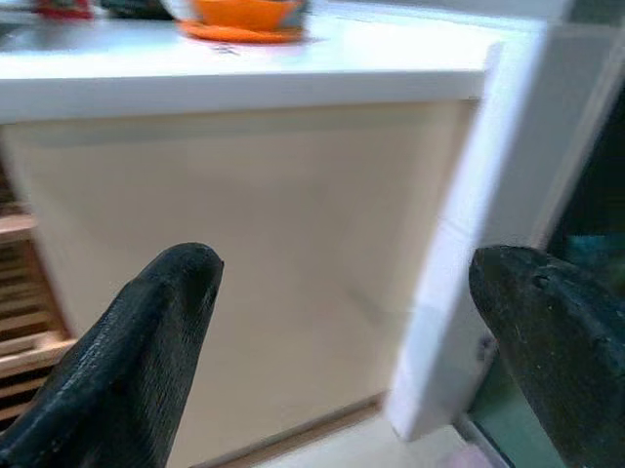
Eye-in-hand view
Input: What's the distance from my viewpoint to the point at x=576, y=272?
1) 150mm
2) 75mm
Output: 2)
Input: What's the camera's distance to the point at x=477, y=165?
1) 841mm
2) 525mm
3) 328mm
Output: 2)
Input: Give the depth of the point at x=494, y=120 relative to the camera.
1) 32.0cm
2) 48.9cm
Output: 2)
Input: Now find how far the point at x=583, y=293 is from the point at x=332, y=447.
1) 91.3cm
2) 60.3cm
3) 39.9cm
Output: 1)
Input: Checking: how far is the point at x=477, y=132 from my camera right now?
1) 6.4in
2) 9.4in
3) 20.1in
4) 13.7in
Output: 3)
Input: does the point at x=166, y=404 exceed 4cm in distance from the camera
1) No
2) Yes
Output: 2)
